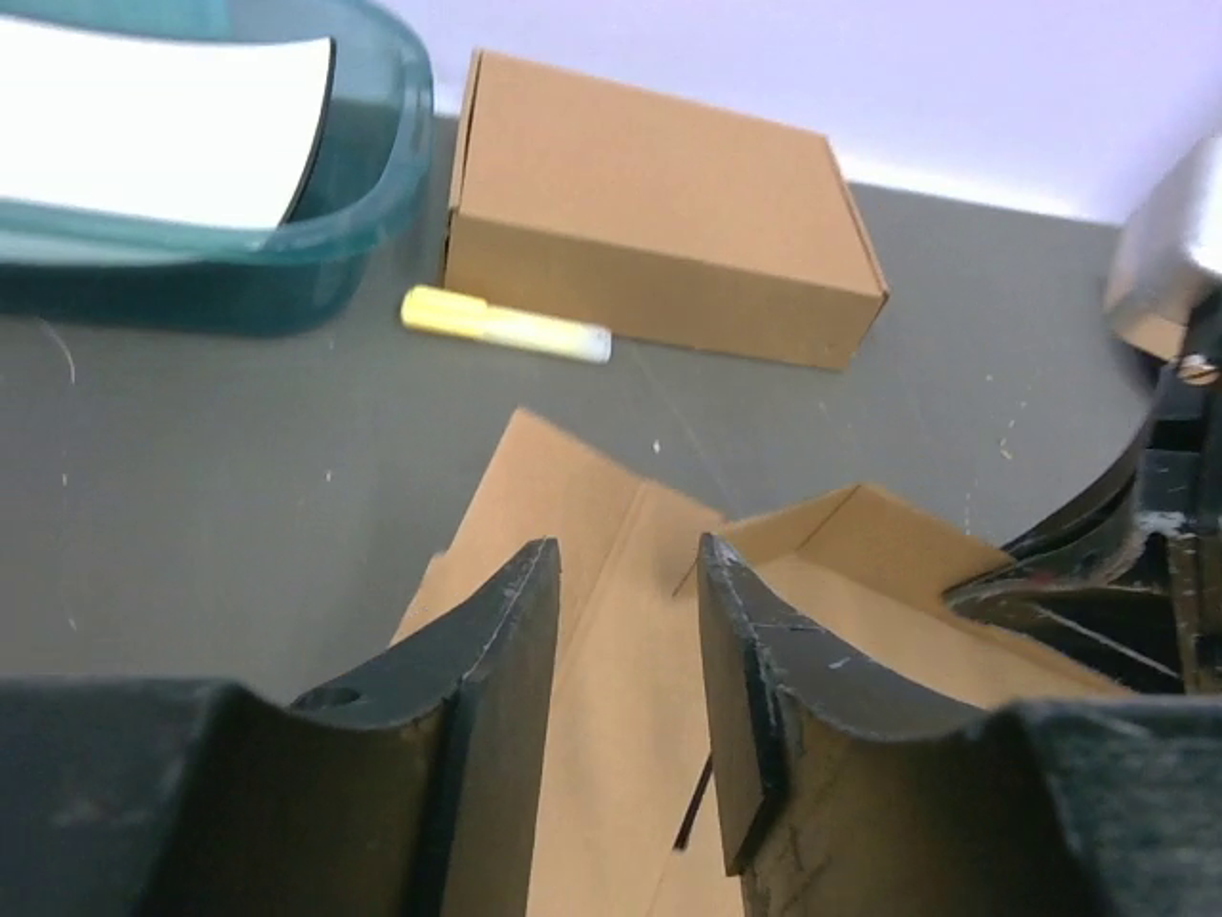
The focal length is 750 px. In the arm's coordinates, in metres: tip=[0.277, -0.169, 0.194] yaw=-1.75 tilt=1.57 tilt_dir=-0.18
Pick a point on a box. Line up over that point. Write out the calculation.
Box: pixel (634, 211)
Where the gripper would land: (497, 801)
Offset right in the picture: about 0.034 m
Offset up in the picture: about 0.306 m
Picture right, in the arm's axes = (cos(yaw), sin(yaw)) = (cos(-1.75), sin(-1.75)) = (-0.178, -0.984)
Picture up, in the arm's axes = (-sin(yaw), cos(yaw)) = (0.984, -0.178)
Move = offset right * picture right + offset up * picture up = 0.034 * (-0.178, -0.984) + 0.306 * (0.984, -0.178) = (0.295, -0.088) m
Target = tip + move = (0.277, -0.169) + (0.295, -0.088) = (0.572, -0.257) m
Length of the move = sqrt(0.295^2 + (-0.088)^2) = 0.308 m
Lined up already (within 0.02 m)? 0.308 >= 0.02, so no
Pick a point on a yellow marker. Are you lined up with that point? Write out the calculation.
Yellow marker: pixel (434, 310)
Where the gripper would land: (497, 801)
Offset right in the picture: about -0.065 m
Offset up in the picture: about 0.242 m
Picture right, in the arm's axes = (cos(yaw), sin(yaw)) = (cos(-1.75), sin(-1.75)) = (-0.178, -0.984)
Picture up, in the arm's axes = (-sin(yaw), cos(yaw)) = (0.984, -0.178)
Move = offset right * picture right + offset up * picture up = -0.065 * (-0.178, -0.984) + 0.242 * (0.984, -0.178) = (0.250, 0.021) m
Target = tip + move = (0.277, -0.169) + (0.250, 0.021) = (0.527, -0.148) m
Length of the move = sqrt(0.250^2 + 0.021^2) = 0.251 m
Lined up (within 0.02 m)? 0.251 >= 0.02, so no
